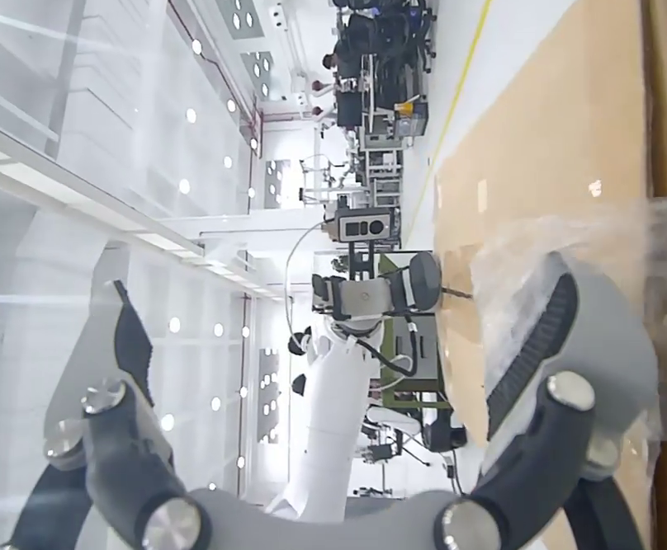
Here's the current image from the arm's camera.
Judging by eye, the point at (541, 455) is seven centimetres from the camera.
Of the point at (129, 427) and the point at (402, 17), the more distant from the viewpoint is the point at (402, 17).
The distance between the lens and the point at (387, 28) is three hundred seventy-eight centimetres.
The distance from the point at (402, 17) to the point at (129, 427) is four hundred forty-seven centimetres.
